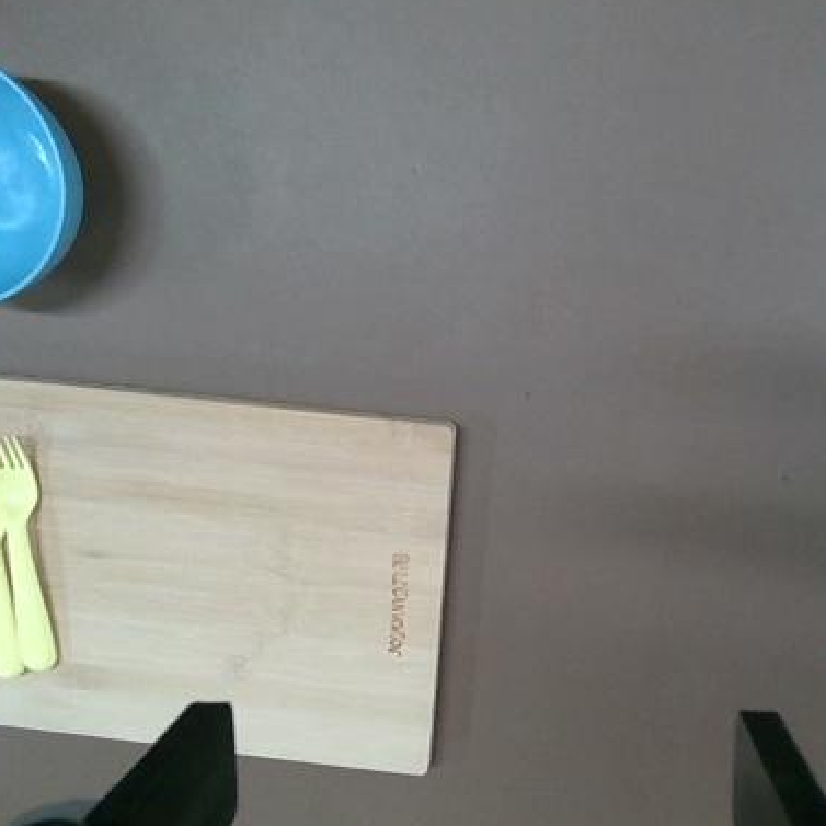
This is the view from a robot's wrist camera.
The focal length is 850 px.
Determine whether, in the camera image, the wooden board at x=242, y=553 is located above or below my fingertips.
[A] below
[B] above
B
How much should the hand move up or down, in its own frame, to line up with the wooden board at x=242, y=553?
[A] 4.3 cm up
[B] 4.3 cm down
B
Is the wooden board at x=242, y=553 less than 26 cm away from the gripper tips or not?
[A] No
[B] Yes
A
